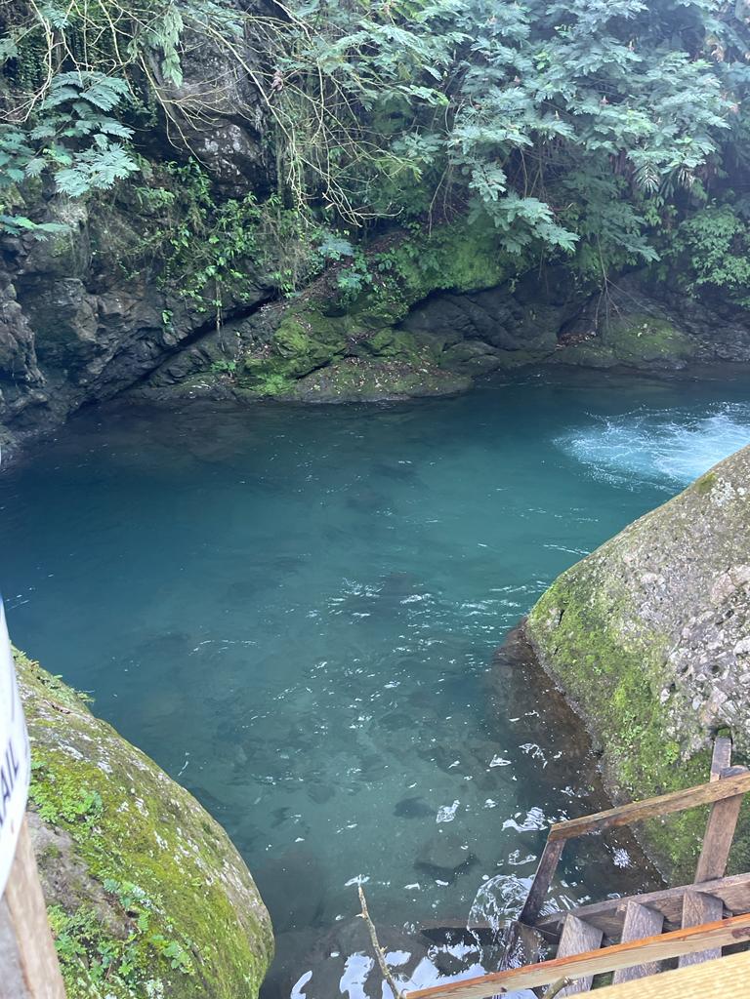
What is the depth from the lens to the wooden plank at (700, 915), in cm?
349.4
